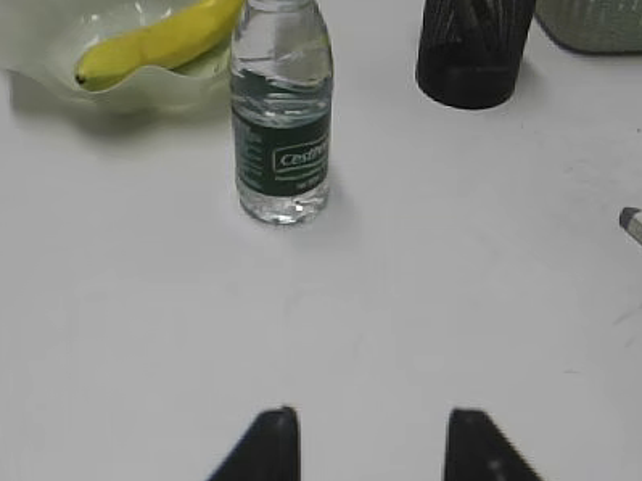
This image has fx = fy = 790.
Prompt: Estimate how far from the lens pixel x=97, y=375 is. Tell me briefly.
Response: It's about 420 mm away.

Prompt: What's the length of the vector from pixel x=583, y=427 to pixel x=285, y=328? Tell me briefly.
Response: 168 mm or so.

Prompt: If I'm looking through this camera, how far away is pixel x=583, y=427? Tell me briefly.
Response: Close to 406 mm.

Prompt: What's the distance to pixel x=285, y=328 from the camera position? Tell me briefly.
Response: 444 mm from the camera.

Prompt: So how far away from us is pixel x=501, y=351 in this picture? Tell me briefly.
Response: Maybe 438 mm.

